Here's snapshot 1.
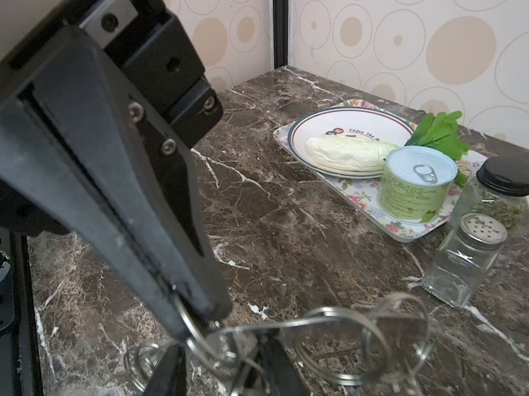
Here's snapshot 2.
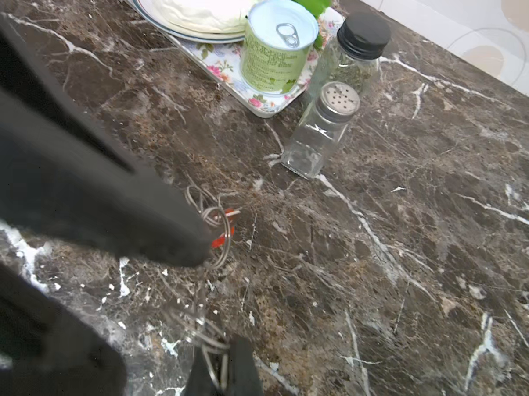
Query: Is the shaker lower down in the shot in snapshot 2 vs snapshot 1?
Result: no
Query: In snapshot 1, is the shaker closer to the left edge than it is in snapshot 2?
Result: no
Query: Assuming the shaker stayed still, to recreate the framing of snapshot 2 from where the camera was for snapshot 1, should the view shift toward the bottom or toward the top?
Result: toward the bottom
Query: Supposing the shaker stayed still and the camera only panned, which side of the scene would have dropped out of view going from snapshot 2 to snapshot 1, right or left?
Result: right
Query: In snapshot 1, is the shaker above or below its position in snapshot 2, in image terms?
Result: below
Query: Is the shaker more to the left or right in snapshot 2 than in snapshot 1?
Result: left
